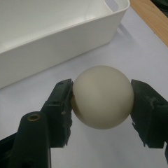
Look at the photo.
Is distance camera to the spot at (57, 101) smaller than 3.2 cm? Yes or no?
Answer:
no
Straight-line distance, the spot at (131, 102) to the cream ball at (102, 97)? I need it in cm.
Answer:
1.9 cm
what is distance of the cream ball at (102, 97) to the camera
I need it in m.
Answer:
0.087 m
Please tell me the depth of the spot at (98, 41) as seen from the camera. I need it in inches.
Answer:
11.4 in
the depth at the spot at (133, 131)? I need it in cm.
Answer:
25.8 cm
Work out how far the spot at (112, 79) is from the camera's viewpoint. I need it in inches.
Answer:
3.6 in
